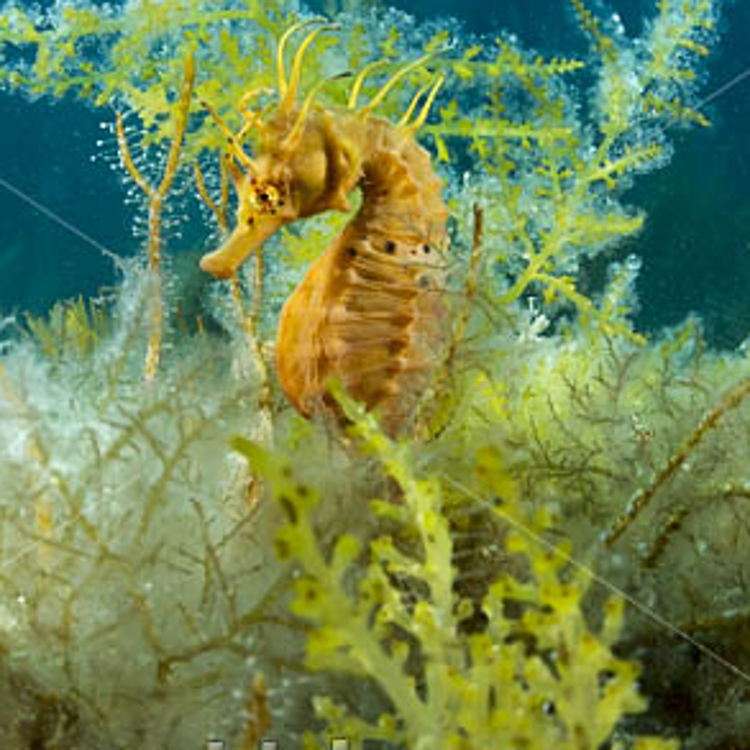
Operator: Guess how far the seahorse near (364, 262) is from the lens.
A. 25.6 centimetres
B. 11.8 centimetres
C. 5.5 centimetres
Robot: A.
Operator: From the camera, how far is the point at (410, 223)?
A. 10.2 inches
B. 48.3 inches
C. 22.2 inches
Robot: A.
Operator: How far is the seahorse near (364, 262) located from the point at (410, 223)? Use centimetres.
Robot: 1.2 centimetres.
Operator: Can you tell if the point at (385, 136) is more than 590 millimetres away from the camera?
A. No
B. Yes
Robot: A.
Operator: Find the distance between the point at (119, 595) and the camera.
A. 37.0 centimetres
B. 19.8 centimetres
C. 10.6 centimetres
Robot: B.
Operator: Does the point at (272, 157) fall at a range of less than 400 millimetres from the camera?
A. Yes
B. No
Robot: A.
